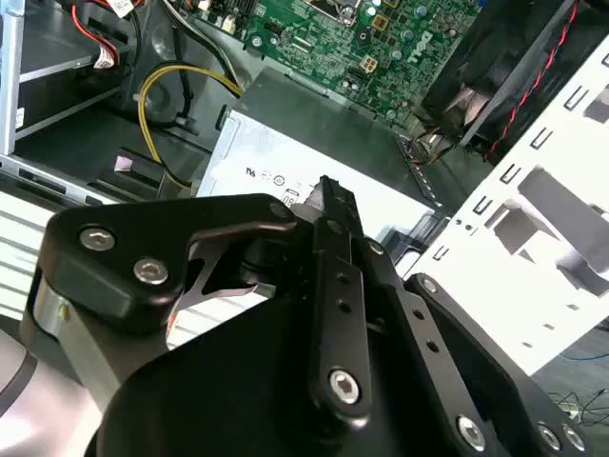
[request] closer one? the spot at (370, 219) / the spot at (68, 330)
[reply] The spot at (68, 330)
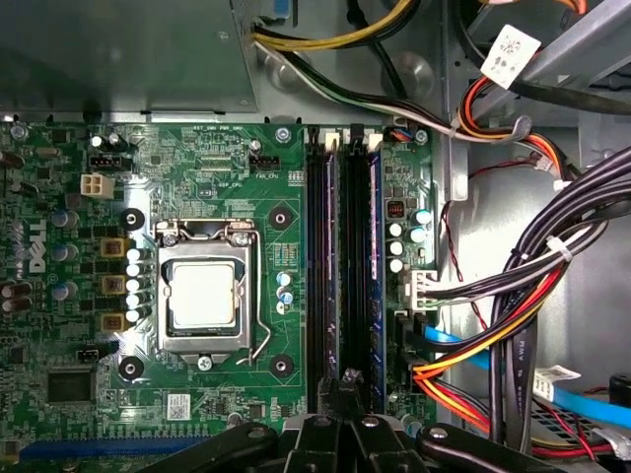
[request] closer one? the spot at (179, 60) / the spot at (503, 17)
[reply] The spot at (179, 60)
